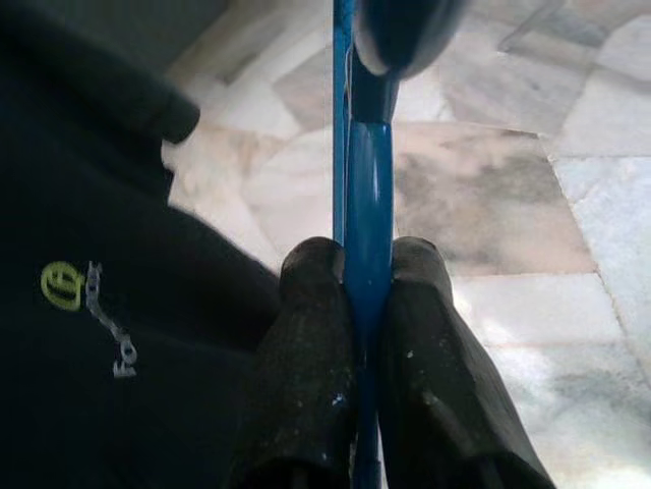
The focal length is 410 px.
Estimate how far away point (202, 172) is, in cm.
97.6
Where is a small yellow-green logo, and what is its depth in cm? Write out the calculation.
Location: (62, 284)
Endpoints: (58, 307), (65, 262)
Span in pixels = √((65 - 58)² + (307 - 262)²) = 46 px
True span ≈ 2.4 cm
Depth = focal length · true span / span in pixels = 410 · 2.4 / 46 = 21.4 cm
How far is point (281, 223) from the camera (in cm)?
86.1
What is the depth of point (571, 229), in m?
0.699
